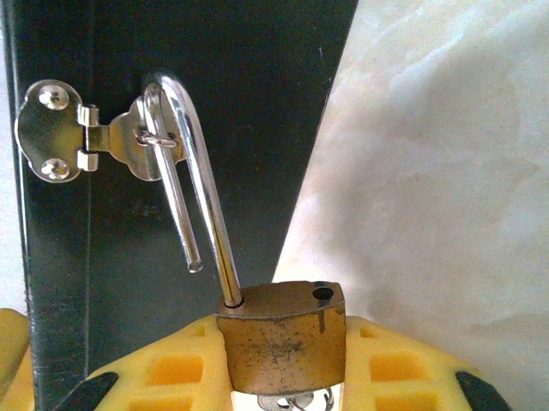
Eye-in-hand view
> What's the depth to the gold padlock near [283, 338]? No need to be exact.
The depth is 7 centimeters.
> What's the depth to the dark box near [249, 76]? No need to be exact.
The depth is 9 centimeters.
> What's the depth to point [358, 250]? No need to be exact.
The depth is 11 centimeters.
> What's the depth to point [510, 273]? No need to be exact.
The depth is 7 centimeters.
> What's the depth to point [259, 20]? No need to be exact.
The depth is 8 centimeters.
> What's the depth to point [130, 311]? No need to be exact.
The depth is 11 centimeters.
